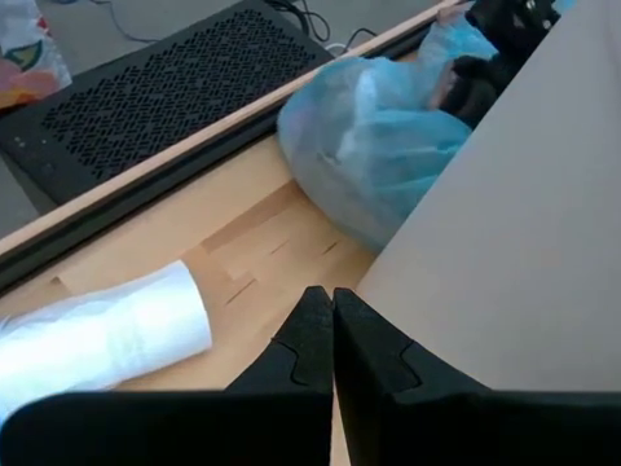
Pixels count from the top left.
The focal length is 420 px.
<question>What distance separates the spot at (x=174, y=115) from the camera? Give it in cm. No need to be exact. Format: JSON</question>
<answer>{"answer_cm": 71}</answer>
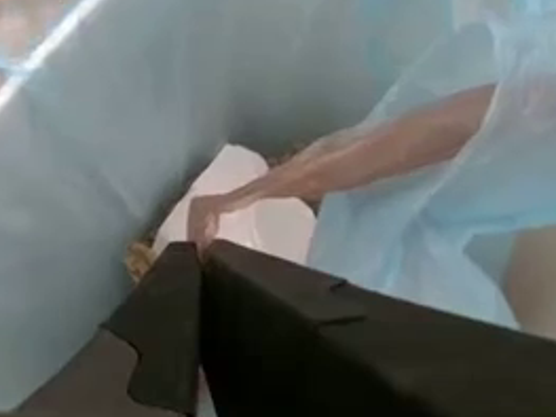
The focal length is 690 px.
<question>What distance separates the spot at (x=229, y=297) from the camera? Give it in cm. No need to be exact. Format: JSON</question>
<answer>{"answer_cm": 8}</answer>
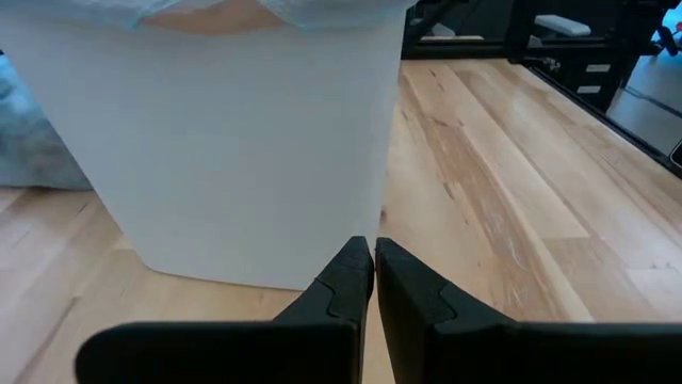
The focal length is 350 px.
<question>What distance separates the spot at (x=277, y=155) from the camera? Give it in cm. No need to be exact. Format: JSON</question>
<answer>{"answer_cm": 17}</answer>
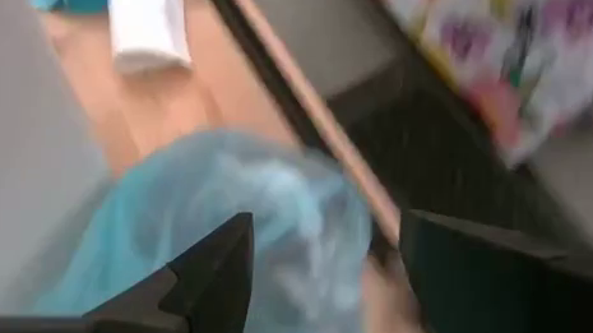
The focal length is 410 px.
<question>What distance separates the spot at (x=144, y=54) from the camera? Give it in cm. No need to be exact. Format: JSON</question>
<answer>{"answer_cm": 39}</answer>
